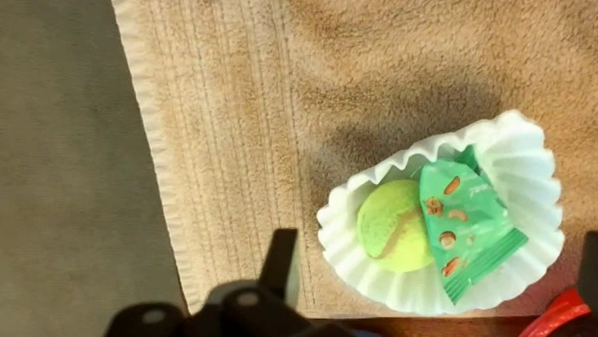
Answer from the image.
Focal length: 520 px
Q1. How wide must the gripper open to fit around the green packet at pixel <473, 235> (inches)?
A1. 2.2

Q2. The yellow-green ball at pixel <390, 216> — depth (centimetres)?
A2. 34.0

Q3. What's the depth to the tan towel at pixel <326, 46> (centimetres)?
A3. 33.5

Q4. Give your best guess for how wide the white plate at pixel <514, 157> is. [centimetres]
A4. 16.1

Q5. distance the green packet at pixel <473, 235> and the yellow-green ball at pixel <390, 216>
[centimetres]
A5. 5.4

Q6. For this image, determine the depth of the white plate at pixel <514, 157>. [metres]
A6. 0.324

